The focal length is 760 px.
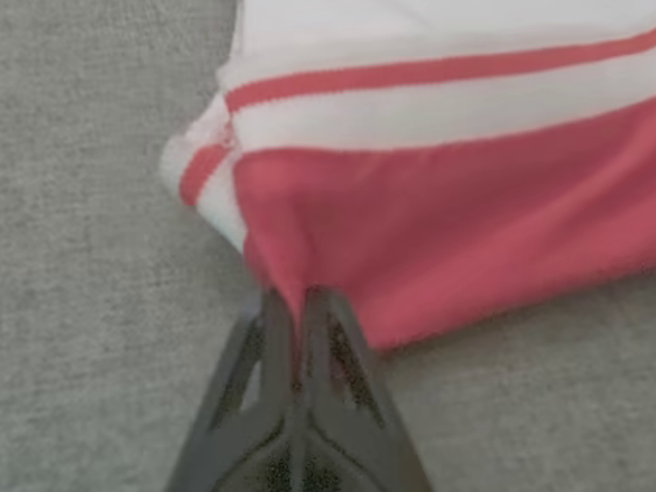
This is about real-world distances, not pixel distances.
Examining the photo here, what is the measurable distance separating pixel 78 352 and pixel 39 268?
17 millimetres

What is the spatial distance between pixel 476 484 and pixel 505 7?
4.09 inches

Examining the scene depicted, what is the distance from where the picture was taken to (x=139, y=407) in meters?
0.10

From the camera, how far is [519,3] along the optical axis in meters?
0.16

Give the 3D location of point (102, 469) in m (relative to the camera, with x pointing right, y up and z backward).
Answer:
(-0.028, -0.028, -0.093)

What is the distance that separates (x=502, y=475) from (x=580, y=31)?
93 millimetres

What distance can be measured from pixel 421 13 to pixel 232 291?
7.8 cm

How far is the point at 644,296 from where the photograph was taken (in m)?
0.12

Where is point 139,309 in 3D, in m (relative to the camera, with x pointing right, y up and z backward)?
(-0.027, -0.009, -0.110)

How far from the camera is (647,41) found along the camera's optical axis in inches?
5.92

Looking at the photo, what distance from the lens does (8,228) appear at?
118mm

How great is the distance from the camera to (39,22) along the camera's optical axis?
156mm

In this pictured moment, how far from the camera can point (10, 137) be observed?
0.13 metres

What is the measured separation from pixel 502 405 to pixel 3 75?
0.359 feet

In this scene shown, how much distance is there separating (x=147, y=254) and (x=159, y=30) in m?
0.06

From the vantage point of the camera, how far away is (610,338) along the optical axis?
11.2 cm

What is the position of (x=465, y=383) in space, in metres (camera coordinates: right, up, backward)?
(0.019, -0.019, -0.106)

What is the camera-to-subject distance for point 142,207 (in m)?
0.12
